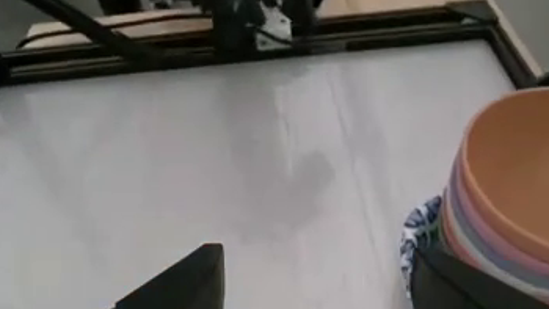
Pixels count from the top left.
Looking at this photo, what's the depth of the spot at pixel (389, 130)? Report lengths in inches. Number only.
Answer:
25.1
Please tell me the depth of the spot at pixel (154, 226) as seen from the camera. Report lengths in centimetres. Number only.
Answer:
55.0
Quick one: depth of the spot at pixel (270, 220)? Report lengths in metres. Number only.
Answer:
0.546
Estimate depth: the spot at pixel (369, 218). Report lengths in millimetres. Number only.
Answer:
539
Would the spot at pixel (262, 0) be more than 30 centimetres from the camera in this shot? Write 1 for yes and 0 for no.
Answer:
1
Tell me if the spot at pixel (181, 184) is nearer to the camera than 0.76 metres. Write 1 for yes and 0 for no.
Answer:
1
